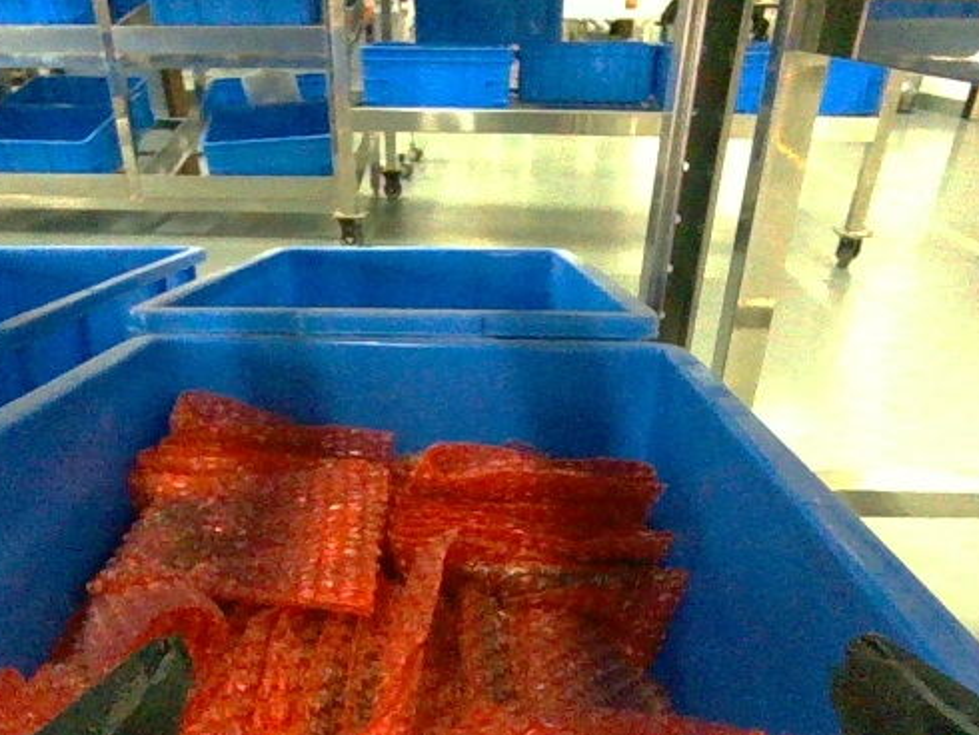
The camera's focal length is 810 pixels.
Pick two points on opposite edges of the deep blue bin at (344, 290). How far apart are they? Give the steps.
True size ≈ 35.0 cm
Opposite edges: (179, 288), (628, 295)
Size in pixels = sqrt((628 - 179)^2 + (295 - 288)^2) = 449 px
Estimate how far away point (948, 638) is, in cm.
20.4
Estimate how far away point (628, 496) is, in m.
0.440
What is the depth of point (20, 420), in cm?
36.0
